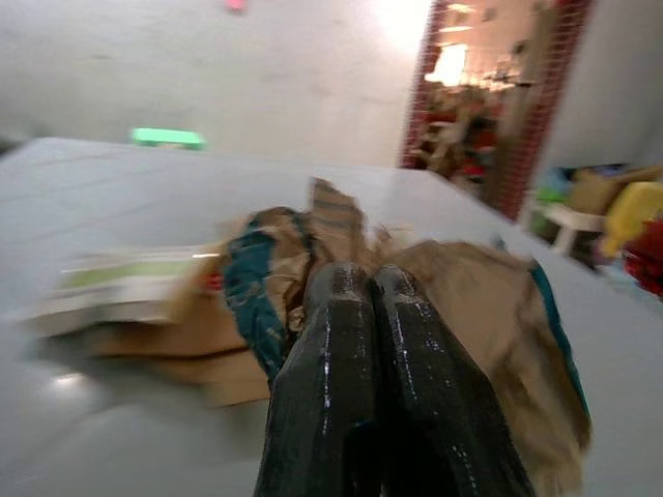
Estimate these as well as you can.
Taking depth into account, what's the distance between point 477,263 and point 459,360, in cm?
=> Roughly 6.6 cm.
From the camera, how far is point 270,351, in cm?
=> It's roughly 10.1 cm from the lens.
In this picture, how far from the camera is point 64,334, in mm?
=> Its depth is about 266 mm.
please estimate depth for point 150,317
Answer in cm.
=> Depth: 24.3 cm.
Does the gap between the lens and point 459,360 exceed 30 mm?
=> yes
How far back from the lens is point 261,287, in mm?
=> That's 120 mm.
